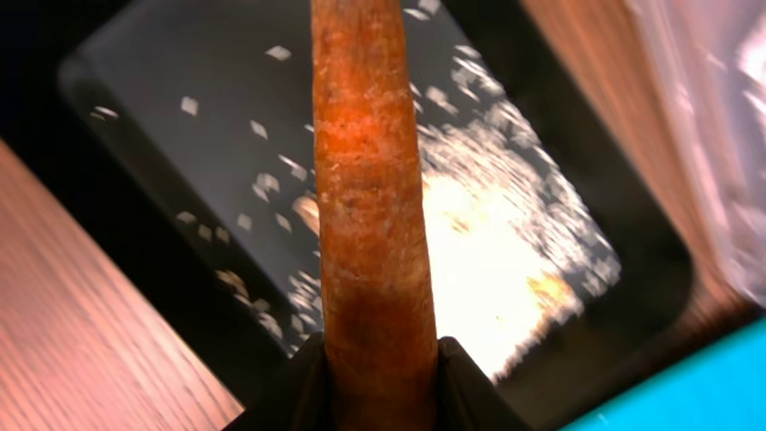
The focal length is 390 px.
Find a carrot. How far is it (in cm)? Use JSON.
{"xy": [376, 273], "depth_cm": 8.1}
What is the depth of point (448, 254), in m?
0.188
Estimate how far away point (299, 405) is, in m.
0.062
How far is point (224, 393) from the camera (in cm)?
20.4
